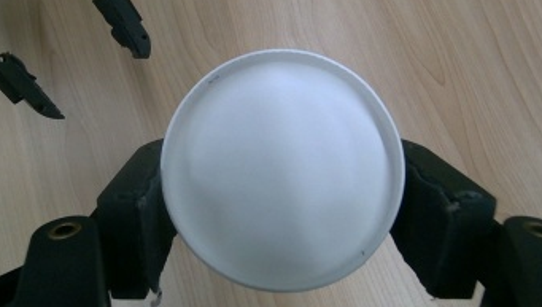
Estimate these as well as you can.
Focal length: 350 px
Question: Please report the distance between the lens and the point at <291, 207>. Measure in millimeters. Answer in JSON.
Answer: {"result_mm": 78}

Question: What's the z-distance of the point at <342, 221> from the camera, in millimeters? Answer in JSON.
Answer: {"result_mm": 78}

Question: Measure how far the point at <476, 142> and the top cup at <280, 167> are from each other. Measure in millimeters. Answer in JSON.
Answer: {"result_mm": 236}

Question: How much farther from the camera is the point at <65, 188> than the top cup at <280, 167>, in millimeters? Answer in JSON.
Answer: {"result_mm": 185}

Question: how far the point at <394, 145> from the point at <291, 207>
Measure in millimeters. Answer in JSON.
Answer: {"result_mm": 27}

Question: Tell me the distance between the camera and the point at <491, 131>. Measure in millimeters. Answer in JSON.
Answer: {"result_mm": 262}

